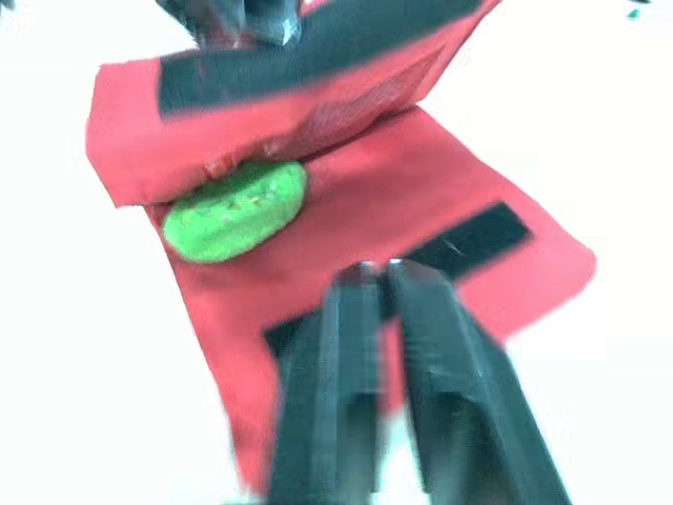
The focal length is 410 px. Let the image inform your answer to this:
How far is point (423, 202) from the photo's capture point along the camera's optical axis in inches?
8.06

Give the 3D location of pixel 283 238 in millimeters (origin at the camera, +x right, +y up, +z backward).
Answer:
(-26, 7, -200)

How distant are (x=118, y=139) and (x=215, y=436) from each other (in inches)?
4.83

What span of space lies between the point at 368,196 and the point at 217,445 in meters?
0.134

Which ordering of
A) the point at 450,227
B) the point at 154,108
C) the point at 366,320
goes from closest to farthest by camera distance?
1. the point at 366,320
2. the point at 154,108
3. the point at 450,227

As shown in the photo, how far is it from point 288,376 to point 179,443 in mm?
137

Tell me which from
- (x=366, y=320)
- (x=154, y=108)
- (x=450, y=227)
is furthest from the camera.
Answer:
(x=450, y=227)

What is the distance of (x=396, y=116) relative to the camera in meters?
0.247

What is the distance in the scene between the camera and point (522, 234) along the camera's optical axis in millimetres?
186

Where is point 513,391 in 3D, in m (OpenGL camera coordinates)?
(0.026, -0.021, -0.061)

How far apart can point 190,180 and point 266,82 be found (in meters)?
0.058

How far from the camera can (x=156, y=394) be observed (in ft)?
0.603

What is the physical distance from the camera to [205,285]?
19.3 centimetres

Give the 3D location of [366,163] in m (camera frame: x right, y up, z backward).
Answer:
(0.016, 0.048, -0.225)

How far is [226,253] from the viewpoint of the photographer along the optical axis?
0.197 metres

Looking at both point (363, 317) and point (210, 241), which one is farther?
point (210, 241)

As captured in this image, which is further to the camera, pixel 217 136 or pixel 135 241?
pixel 135 241

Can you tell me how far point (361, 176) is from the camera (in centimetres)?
22.0

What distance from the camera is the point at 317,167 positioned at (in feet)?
0.738

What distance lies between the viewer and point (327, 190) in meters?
0.215

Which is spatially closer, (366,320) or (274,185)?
(366,320)

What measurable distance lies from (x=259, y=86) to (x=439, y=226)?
101mm
